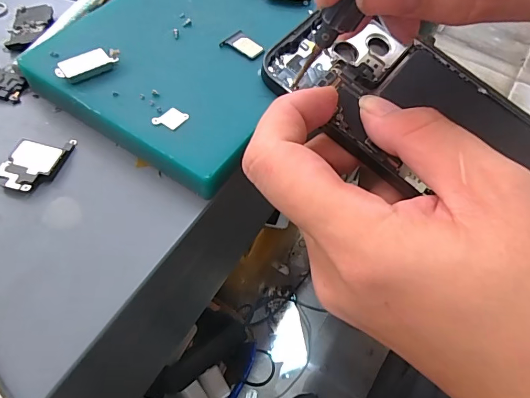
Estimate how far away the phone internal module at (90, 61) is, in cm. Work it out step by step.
Endpoints: (54, 73), (108, 55)
Actual span ~ 2.5 cm
Apparent span = sqrt((108 - 54)**2 + (73 - 55)**2) = 57 px
Focal length ~ 400 px
Depth = focal length * actual span / apparent span = 400 * 2.5 / 57 = 17.5 cm
